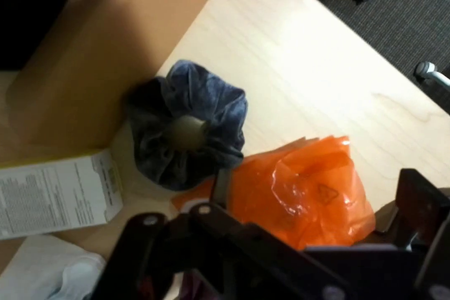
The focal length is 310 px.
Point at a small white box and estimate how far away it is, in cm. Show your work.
Location: (56, 195)
Opposite edges: (48, 161), (57, 230)
Size in the image = √((57 - 48)² + (230 - 161)²) = 70 px
Real size ≈ 5.0 cm
Distance from the camera = focal length · real size / size in the image = 310 · 5.0 / 70 = 22.1 cm
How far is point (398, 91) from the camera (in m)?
0.252
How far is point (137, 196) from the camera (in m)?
0.251
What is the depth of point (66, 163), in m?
0.208
